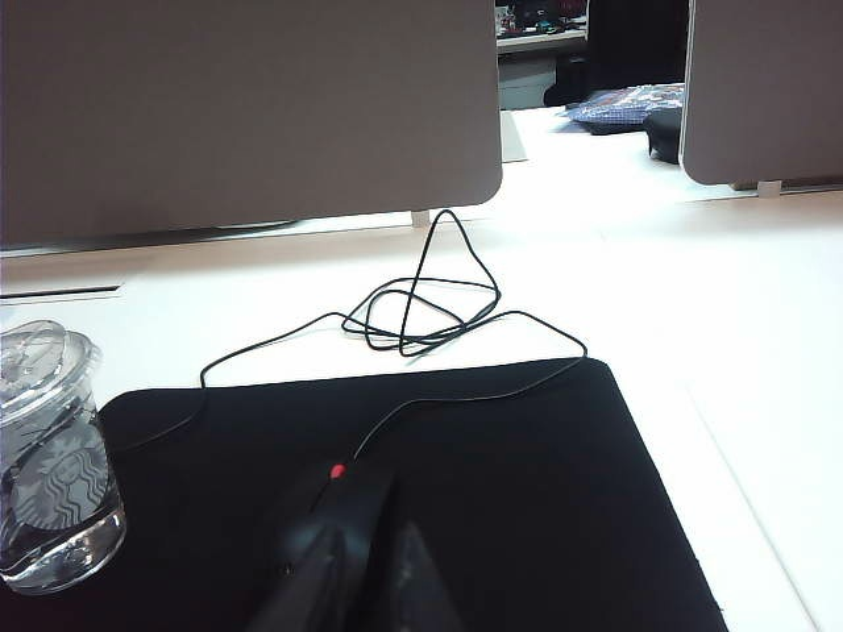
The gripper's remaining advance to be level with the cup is 0.128 m.
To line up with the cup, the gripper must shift left.
